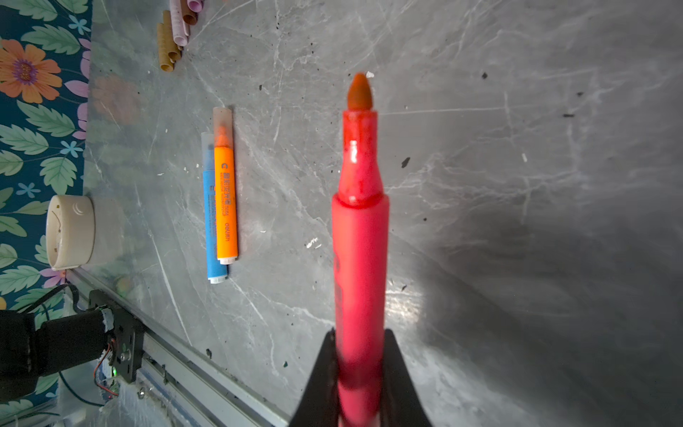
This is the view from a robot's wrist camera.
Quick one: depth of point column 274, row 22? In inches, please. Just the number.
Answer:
8
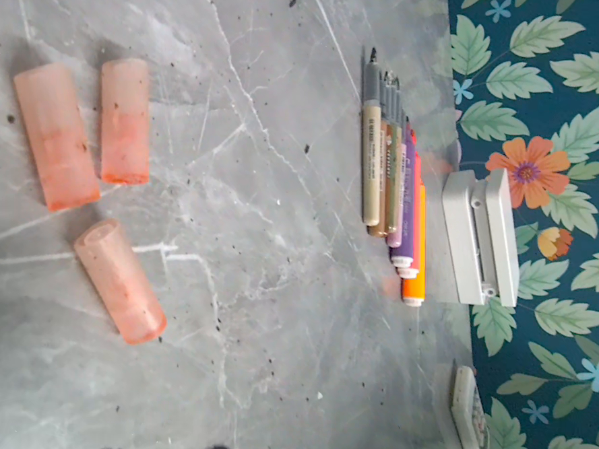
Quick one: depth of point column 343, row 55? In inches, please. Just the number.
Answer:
13
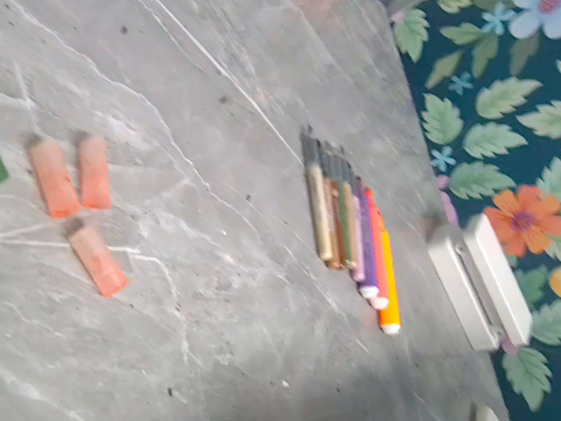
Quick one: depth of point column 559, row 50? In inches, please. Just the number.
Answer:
30
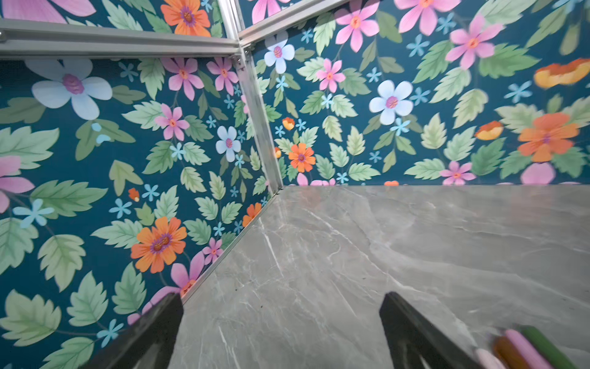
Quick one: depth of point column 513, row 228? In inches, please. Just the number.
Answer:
12
